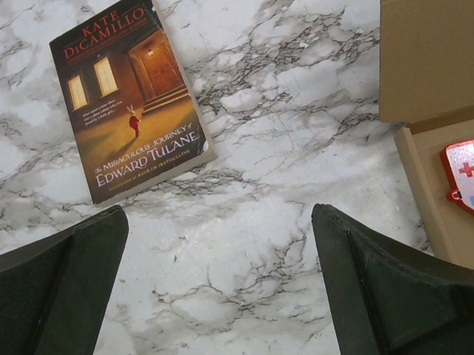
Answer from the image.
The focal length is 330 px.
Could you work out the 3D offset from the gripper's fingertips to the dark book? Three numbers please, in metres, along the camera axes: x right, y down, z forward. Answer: (-0.084, -0.057, 0.165)
